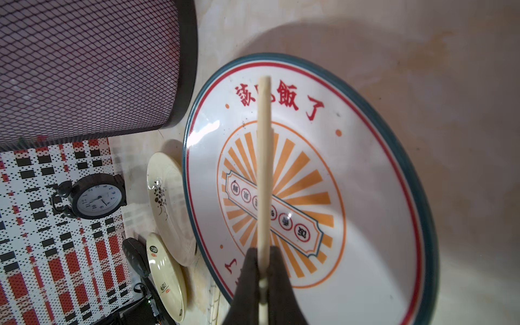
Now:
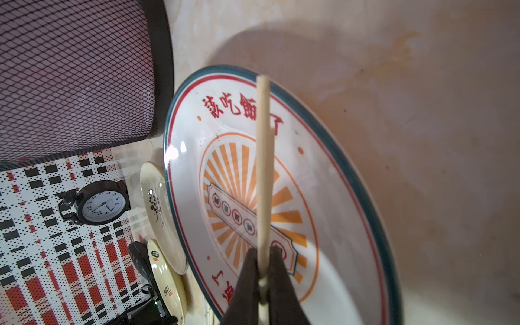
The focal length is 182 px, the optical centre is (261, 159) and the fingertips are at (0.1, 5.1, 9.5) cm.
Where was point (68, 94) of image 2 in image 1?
[96, 77]
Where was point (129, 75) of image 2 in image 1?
[156, 63]
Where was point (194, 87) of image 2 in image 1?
[228, 75]
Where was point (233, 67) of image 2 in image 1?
[276, 54]
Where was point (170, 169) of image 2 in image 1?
[188, 157]
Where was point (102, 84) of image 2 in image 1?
[129, 70]
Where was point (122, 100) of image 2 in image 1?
[146, 87]
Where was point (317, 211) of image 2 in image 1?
[348, 190]
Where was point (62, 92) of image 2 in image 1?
[90, 75]
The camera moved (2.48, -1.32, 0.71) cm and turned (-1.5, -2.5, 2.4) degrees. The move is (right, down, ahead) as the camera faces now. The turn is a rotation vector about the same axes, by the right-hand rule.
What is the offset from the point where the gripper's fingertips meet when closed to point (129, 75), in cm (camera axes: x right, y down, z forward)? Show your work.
Match in image 1: (156, 63)
Lens distortion: small
Without the rotation = (156, 63) rotated by (1.5, 2.5, -2.4) degrees = (161, 64)
Parallax in x = 161 - 129 = 32 px
Pixels from centre = 161 - 261 = -100 px
Depth = (focal length × move right - pixels from centre × move ahead) / parallax = (182 × 2.48 - (-100) × 0.71) / 32 = (451.36 - (-71)) / 32 = 522.36 / 32 = 16.3 cm
Right of the camera ≈ -11.8 cm
Down from the camera ≈ -7.1 cm
From the fingertips = (right, down, depth) - fingertips = (-11.8, -7.1, 16.3) - (0.1, 5.1, 9.5) = (-11.9, -12.2, 6.8) cm
Would closing now pinch that exact spot? no
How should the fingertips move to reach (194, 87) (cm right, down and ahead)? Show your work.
Match in image 1: (228, 75)
Lens distortion: small
Without the rotation = (228, 75) rotated by (1.5, 2.5, -2.4) degrees = (232, 71)
Parallax in x = 232 - 194 = 38 px
Pixels from centre = 232 - 261 = -29 px
Depth = (focal length × move right - pixels from centre × move ahead) / parallax = (182 × 2.48 - (-29) × 0.71) / 38 = (451.36 - (-20.59)) / 38 = 471.95 / 38 = 12.4 cm
Right of the camera ≈ -4.6 cm
Down from the camera ≈ -4.6 cm
From the fingertips = (right, down, depth) - fingertips = (-4.6, -4.6, 12.4) - (0.1, 5.1, 9.5) = (-4.7, -9.7, 2.9) cm
Would closing now pinch that exact spot? no
